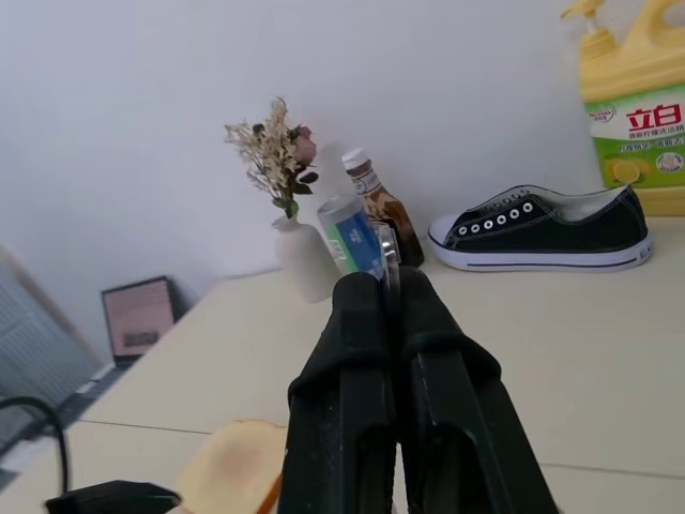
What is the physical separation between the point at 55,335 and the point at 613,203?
4.899 feet

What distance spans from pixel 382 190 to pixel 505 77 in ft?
0.693

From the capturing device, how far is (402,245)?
60.2 centimetres

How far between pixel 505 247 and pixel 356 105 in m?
0.307

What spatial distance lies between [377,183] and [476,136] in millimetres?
153

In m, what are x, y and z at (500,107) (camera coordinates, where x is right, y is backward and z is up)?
(0.215, -0.551, 0.197)

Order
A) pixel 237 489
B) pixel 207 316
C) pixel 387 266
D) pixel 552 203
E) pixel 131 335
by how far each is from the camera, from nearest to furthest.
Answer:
pixel 387 266 < pixel 237 489 < pixel 552 203 < pixel 207 316 < pixel 131 335

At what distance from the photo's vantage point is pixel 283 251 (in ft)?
2.132

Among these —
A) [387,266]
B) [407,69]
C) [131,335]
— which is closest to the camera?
[387,266]

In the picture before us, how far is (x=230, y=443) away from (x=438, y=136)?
0.482 m

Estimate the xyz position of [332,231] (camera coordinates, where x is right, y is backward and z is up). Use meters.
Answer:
(-0.006, -0.556, 0.033)

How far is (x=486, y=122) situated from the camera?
1.867 ft

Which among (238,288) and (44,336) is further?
(44,336)

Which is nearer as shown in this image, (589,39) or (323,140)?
(589,39)

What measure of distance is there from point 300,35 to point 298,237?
0.297 meters

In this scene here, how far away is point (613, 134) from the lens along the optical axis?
17.96 inches

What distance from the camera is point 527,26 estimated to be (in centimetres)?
49.3

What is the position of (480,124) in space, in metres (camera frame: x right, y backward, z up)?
(0.196, -0.574, 0.181)

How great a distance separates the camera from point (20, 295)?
4.129ft

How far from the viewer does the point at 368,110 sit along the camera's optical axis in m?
0.630

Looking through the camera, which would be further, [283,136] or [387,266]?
[283,136]

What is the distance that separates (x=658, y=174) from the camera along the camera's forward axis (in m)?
0.443

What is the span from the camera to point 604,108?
448mm
